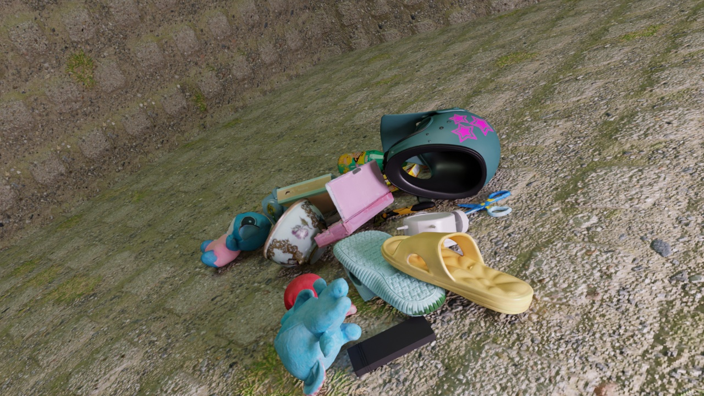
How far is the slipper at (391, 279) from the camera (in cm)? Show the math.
Edges: (347, 236), (424, 315)
Real size parallel to the image plane ≈ 19.5 cm
Size in pixels = sqrt((424 - 347)^2 + (315 - 236)^2) = 110 px
Focal length ≈ 500 px
Depth = focal length * real size / size in pixels = 500 * 19.5 / 110 = 88.6 cm
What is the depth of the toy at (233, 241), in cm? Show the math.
Edges: (205, 264), (265, 216)
Real size parallel to the image plane ≈ 19.3 cm
Size in pixels = sqrt((265 - 205)^2 + (264 - 216)^2) = 77 px
Depth = focal length * real size / size in pixels = 500 * 19.3 / 77 = 125.3 cm
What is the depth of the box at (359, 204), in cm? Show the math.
Edges: (314, 238), (394, 200)
Real size parallel to the image plane ≈ 19.2 cm
Size in pixels = sqrt((394 - 314)^2 + (238 - 200)^2) = 89 px
Depth = focal length * real size / size in pixels = 500 * 19.2 / 89 = 107.9 cm
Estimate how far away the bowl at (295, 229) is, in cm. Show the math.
Edges: (295, 202), (295, 266)
Real size parallel to the image plane ≈ 14.0 cm
Size in pixels = 266 - 202 = 64 px
Depth = focal length * real size / size in pixels = 500 * 14.0 / 64 = 109.4 cm
